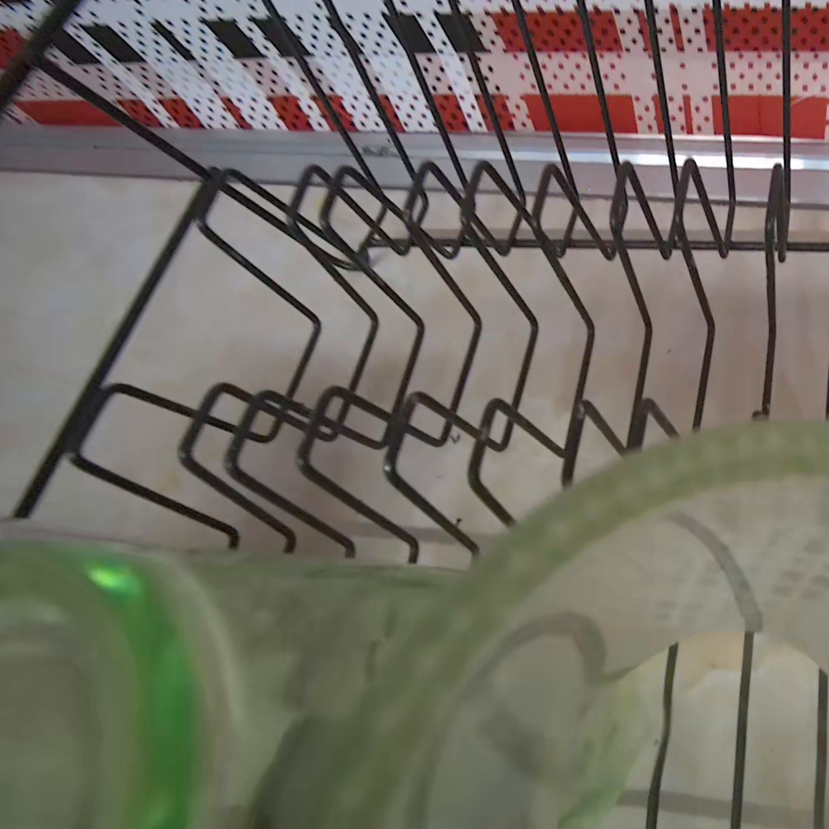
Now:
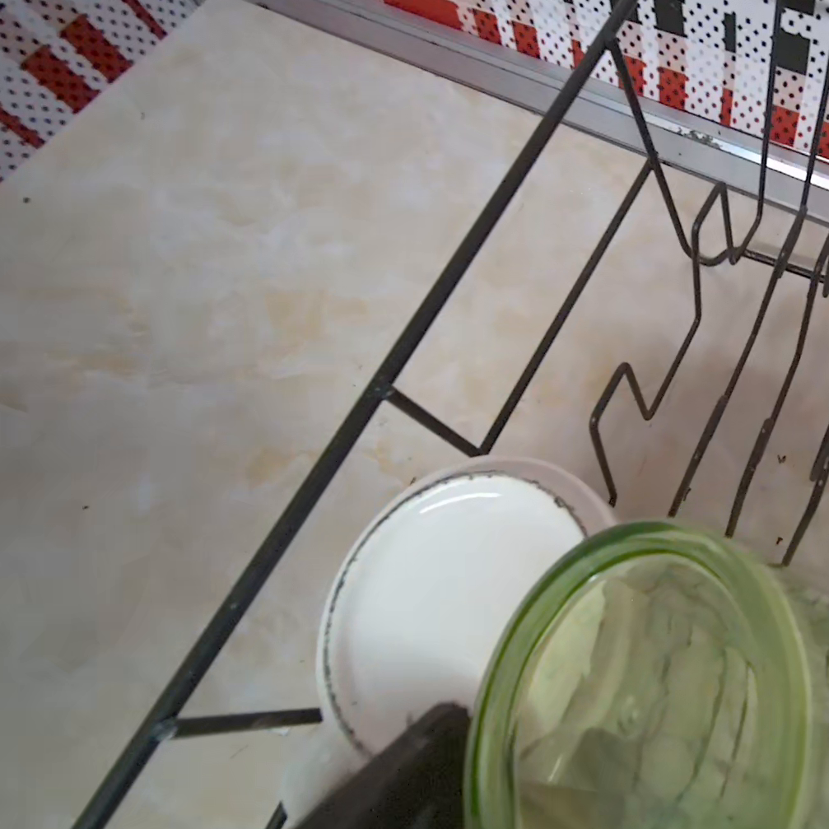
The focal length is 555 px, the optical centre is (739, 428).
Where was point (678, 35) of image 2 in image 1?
[305, 56]
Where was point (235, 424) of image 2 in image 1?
out of view
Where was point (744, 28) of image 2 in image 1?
[353, 25]
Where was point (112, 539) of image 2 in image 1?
out of view
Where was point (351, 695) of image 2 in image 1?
out of view
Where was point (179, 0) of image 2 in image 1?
out of view
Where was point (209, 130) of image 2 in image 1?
out of view
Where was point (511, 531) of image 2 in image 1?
out of view
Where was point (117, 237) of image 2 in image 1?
out of view
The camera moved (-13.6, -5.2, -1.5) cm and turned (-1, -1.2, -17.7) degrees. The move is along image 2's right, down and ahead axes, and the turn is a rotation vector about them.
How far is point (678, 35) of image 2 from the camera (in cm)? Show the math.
Same point in image 1: (305, 56)
Lens distortion: small, but non-square pixels can throw off triangulation
Depth ≈ 34.3 cm
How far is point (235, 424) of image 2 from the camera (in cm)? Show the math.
Same point in image 1: out of view, so can't triangulate
Depth ≈ 26.9 cm
